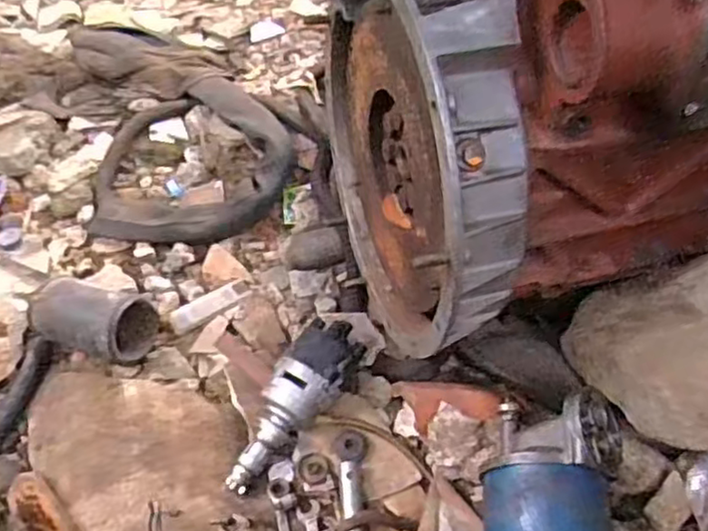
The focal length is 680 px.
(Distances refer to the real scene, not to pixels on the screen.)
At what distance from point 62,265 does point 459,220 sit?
617mm

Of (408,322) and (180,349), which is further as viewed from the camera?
(180,349)

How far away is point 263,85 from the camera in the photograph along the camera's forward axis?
1.091m

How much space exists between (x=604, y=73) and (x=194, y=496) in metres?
0.531

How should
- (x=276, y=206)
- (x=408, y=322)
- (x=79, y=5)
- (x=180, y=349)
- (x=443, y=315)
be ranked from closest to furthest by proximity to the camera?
(x=443, y=315) → (x=408, y=322) → (x=180, y=349) → (x=276, y=206) → (x=79, y=5)

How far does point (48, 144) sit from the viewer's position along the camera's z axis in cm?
100.9

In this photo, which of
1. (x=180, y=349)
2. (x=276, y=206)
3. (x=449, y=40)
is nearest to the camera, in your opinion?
(x=449, y=40)

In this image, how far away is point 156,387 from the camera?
752mm

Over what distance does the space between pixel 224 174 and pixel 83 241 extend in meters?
0.203

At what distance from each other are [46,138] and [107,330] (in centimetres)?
41.0

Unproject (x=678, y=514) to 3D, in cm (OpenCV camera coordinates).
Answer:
(30.7, 23.5, 62.8)

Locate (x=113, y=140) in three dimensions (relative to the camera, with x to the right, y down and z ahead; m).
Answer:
(-0.348, -0.182, 1.011)

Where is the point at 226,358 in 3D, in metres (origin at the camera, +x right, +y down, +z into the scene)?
(-0.141, 0.104, 0.767)

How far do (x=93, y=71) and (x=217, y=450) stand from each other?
659mm

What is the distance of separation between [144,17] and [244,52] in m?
0.210

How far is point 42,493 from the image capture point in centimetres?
67.2

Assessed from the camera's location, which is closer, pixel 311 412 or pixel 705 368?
pixel 705 368

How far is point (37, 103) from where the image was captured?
1.034 meters

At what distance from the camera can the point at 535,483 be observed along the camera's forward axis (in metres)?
0.554

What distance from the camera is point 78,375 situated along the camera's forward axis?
0.768 meters

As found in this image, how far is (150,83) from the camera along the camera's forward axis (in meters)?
1.044

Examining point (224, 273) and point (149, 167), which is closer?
point (224, 273)

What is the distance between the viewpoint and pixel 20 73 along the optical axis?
1103 millimetres
